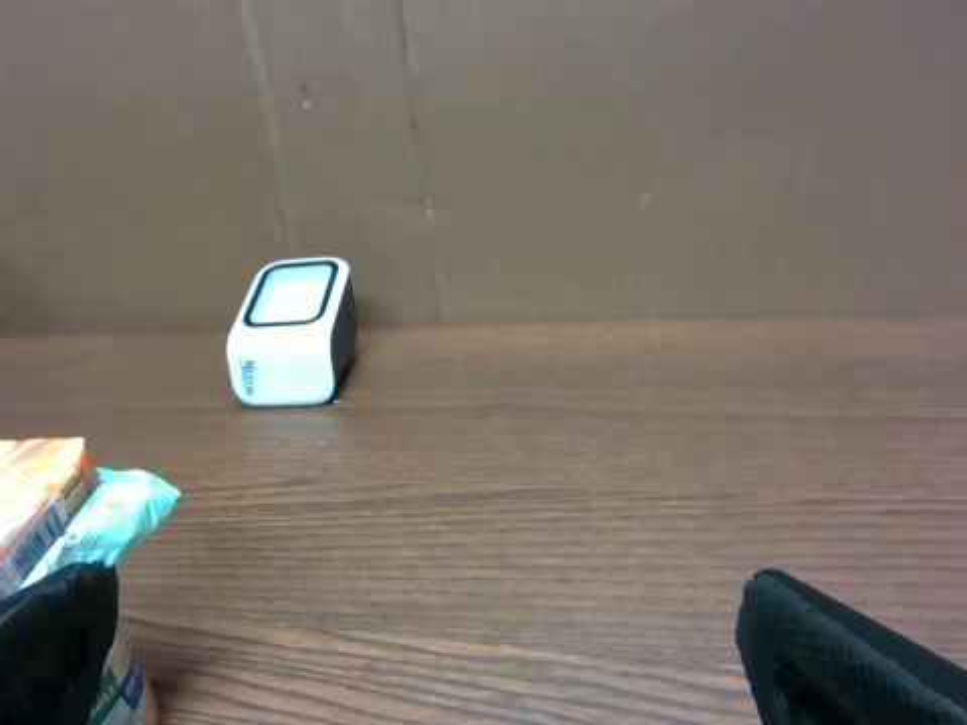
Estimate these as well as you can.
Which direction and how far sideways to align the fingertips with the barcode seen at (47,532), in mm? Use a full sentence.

Lining my fingers up with the barcode seen at (47,532) takes a sideways move of 138 mm to the left.

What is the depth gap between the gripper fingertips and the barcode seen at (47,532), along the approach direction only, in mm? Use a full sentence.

Along the tool axis, the barcode seen at (47,532) sits beyond the tool tip by 114 mm.

